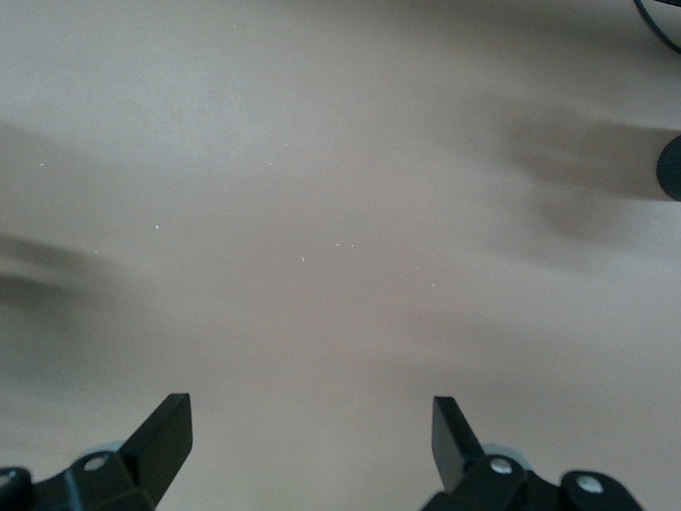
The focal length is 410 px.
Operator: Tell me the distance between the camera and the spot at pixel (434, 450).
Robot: approximately 5.8 inches
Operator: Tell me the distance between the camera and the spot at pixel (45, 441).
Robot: approximately 26.0 inches
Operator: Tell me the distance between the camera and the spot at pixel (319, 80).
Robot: approximately 22.3 inches
